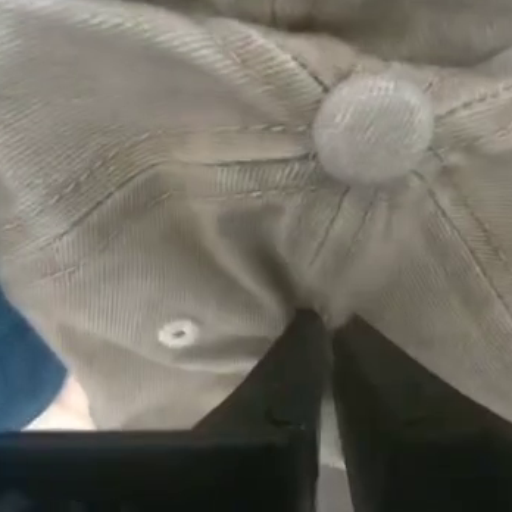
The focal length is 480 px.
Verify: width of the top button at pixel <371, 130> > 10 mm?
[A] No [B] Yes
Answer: B
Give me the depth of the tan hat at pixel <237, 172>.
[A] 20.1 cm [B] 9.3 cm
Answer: B
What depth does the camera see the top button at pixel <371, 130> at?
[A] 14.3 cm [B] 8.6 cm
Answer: B
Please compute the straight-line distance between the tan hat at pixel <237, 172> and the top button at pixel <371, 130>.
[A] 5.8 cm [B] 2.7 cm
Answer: B
